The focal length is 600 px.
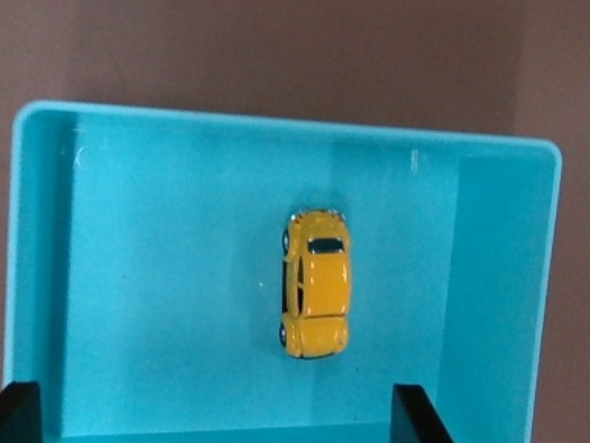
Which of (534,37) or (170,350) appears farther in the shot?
(534,37)

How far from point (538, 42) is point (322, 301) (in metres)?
0.268

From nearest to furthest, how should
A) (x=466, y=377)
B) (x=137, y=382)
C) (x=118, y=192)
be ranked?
(x=118, y=192) < (x=137, y=382) < (x=466, y=377)

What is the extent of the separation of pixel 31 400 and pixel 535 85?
0.443m

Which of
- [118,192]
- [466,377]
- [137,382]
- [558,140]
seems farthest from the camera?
[558,140]

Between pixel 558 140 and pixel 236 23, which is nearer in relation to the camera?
pixel 236 23

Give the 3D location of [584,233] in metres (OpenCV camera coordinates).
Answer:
(0.239, 0.009, 0.508)

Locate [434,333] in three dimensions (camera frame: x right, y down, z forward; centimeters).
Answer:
(10.8, 8.6, 48.0)

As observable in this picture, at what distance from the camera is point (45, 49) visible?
0.369 metres

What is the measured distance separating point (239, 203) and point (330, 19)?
0.482 feet

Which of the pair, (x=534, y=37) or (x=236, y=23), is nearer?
(x=236, y=23)

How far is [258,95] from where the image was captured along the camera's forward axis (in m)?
0.413

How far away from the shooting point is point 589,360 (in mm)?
529

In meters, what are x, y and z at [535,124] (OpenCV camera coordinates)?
(0.191, -0.077, 0.479)

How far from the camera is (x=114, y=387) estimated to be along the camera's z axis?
41.7 centimetres

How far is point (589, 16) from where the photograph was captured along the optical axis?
18.81 inches

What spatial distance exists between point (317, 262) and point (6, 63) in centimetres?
24.1

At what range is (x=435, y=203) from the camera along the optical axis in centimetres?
46.3

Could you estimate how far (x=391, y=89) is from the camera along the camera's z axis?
1.444 ft

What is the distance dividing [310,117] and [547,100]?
0.199 meters

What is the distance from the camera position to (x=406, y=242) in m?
0.461

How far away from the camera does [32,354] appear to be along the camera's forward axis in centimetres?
36.4

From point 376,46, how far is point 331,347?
0.217 meters
